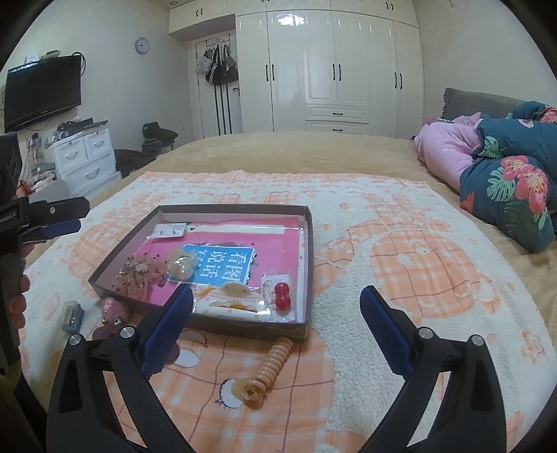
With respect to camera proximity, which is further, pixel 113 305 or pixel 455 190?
pixel 455 190

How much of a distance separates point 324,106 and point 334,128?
30.9 centimetres

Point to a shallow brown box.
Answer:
(306, 244)

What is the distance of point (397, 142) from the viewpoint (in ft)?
4.144

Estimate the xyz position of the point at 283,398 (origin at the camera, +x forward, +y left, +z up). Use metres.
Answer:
(0.140, -0.006, -0.144)

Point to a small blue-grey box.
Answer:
(71, 315)

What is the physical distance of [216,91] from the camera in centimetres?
270.5

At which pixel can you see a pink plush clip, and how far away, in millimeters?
(113, 310), 187 millimeters

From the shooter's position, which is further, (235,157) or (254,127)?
(254,127)

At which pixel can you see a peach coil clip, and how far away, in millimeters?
(268, 369), 155 millimeters

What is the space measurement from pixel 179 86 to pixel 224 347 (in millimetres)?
3425

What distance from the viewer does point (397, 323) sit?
0.073 m

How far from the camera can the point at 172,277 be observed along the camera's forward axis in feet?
0.895

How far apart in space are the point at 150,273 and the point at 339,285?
9.90 inches

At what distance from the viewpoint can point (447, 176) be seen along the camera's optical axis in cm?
53.0

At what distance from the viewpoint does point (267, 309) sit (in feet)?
0.627

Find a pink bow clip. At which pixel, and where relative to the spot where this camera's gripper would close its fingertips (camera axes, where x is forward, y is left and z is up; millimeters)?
(139, 275), offset (111, 185, -26)

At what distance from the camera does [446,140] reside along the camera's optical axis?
1.777 feet

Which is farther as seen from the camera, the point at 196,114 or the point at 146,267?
the point at 196,114

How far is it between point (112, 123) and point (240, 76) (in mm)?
1604

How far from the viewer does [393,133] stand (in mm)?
2236

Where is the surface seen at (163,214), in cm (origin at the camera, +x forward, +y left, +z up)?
(39.8, 23.4, 2.9)
